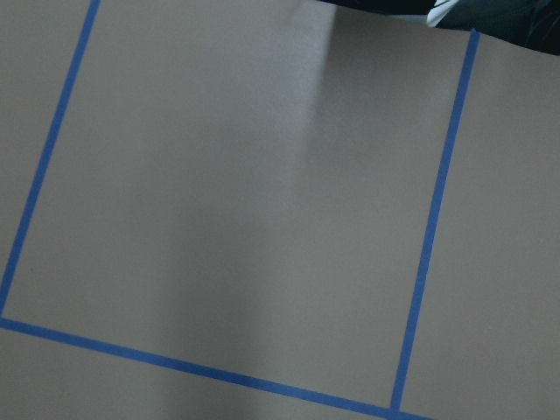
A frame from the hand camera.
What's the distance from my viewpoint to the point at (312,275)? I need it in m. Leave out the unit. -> 0.406
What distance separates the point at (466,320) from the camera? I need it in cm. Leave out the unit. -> 40.5
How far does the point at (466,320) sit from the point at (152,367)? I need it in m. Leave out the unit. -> 0.314
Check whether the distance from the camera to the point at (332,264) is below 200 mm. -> No
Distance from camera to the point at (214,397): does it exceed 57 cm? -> No
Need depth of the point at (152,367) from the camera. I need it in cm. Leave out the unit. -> 39.4
